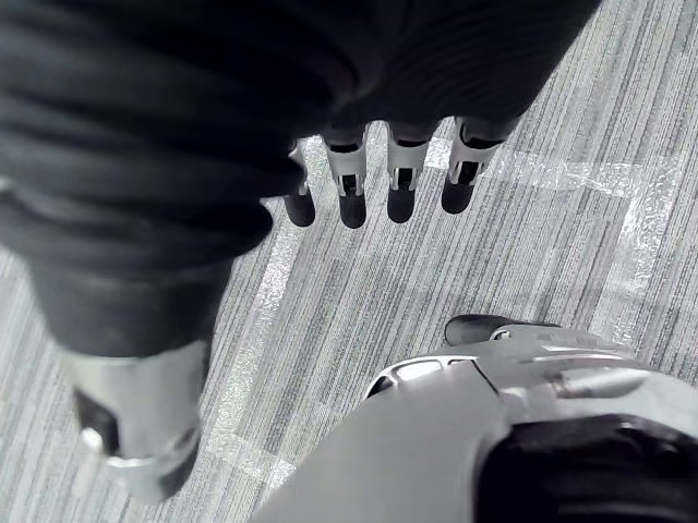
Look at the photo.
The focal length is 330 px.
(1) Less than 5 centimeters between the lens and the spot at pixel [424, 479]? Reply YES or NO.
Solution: NO
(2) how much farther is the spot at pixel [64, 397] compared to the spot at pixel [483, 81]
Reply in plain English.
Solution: Behind the spot at pixel [483, 81], at a greater camera distance, sits the spot at pixel [64, 397], by 67.0 centimeters.
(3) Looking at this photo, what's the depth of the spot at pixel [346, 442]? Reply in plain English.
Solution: The spot at pixel [346, 442] is at a depth of 13.4 centimeters.
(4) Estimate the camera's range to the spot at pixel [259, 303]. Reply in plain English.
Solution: The spot at pixel [259, 303] is at a depth of 62.3 centimeters.
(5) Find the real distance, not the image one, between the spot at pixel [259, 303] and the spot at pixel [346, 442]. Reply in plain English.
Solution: Going straight from the spot at pixel [259, 303] to the spot at pixel [346, 442] covers 51.3 centimeters.
